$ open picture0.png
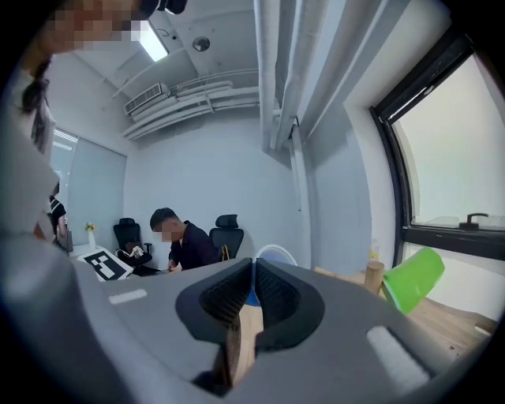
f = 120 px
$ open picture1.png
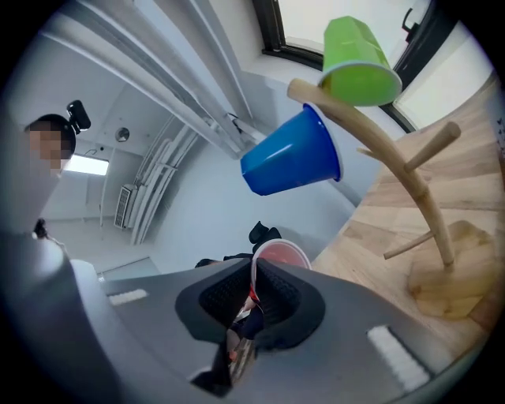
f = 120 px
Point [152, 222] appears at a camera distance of 229 cm.
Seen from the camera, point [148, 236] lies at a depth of 235 cm.
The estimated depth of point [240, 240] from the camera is 176 cm.
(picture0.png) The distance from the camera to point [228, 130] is 181 cm.
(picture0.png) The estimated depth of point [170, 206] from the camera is 177 cm.
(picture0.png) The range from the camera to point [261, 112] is 97 cm.
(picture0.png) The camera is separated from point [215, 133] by 182 cm.
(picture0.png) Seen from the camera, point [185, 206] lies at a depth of 175 cm.
